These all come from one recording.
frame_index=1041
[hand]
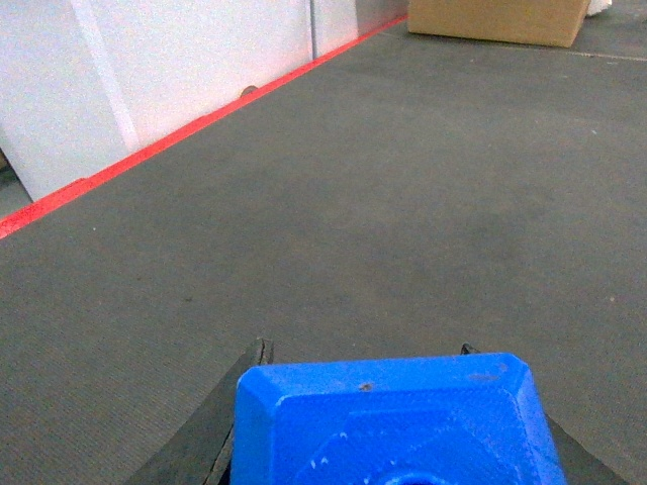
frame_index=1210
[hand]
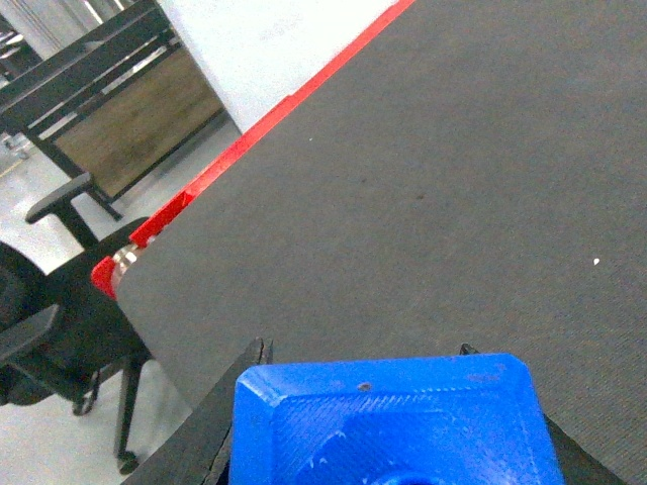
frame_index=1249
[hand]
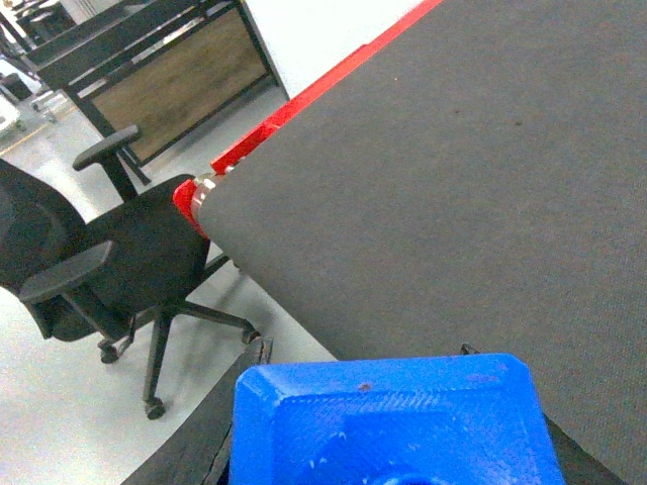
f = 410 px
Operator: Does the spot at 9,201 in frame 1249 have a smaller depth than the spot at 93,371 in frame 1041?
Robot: No.
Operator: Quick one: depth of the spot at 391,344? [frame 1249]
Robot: Around 31.4 cm.
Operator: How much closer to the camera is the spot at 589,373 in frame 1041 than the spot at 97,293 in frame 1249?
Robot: 74.2 cm.
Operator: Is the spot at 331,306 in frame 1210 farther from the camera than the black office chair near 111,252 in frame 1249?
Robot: No.
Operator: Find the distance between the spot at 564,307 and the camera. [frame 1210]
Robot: Around 26.9 cm.
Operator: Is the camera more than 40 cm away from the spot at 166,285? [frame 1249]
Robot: Yes.
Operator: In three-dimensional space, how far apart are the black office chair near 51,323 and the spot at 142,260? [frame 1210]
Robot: Around 46.1 cm.
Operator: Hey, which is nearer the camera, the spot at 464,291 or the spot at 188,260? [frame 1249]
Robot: The spot at 464,291.
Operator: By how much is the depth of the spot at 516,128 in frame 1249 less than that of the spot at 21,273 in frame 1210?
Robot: 75.9 cm.
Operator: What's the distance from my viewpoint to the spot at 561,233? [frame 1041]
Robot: Around 46.7 cm.
